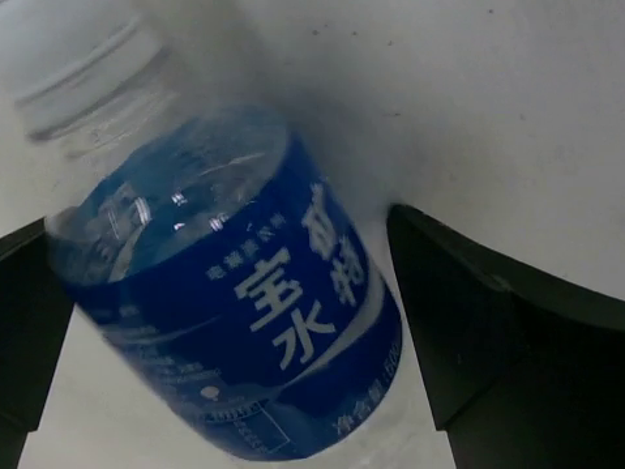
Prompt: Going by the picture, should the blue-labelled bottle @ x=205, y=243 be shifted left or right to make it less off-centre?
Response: Right

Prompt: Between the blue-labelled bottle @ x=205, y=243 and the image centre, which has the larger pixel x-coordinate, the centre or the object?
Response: The centre

